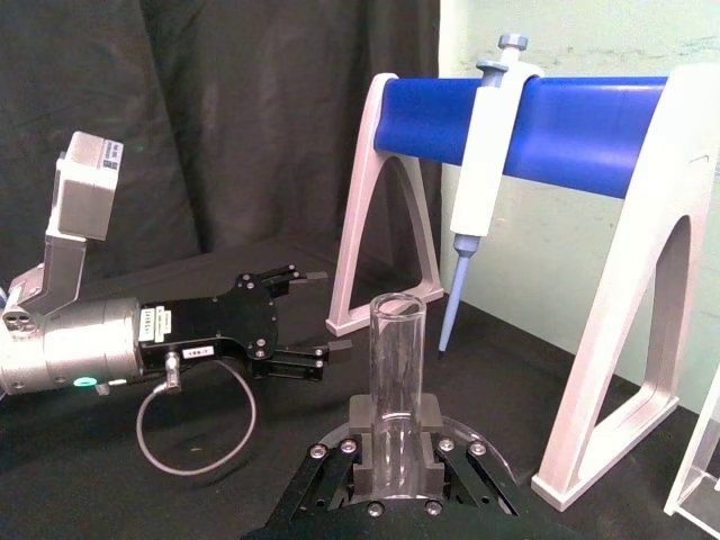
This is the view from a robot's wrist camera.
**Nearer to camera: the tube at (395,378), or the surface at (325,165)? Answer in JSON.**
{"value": "tube at (395,378)"}

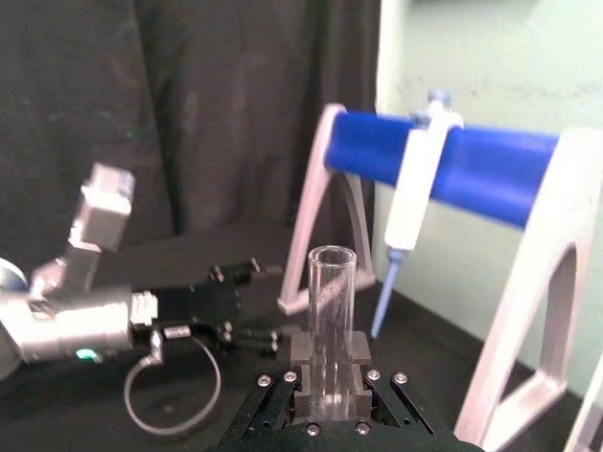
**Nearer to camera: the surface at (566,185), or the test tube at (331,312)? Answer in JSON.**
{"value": "test tube at (331,312)"}

